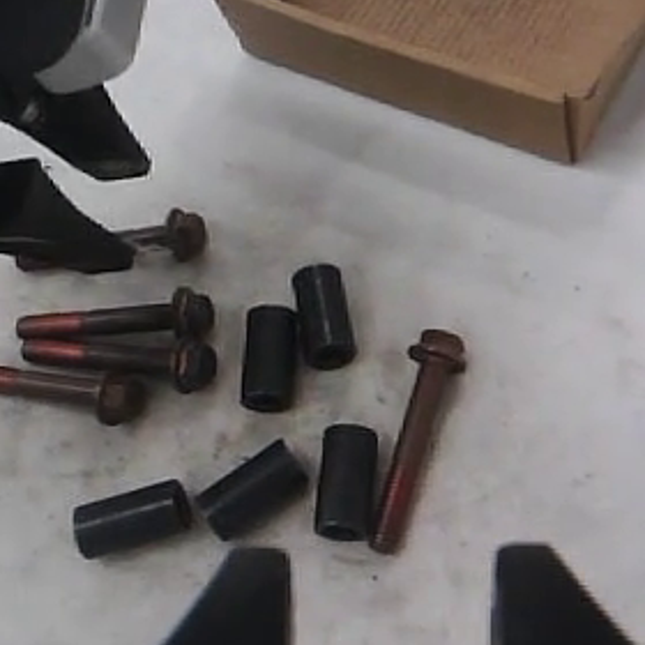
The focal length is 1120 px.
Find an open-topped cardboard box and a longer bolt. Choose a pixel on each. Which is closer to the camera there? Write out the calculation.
Open-topped cardboard box: at (392, 65), depth ~ 41.0 cm
Longer bolt: at (415, 436), depth ~ 36.5 cm
Depths: 36.5 < 41.0
Answer: longer bolt
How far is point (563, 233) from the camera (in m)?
0.400
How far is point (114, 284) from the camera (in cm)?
42.4
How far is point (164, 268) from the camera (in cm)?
42.3
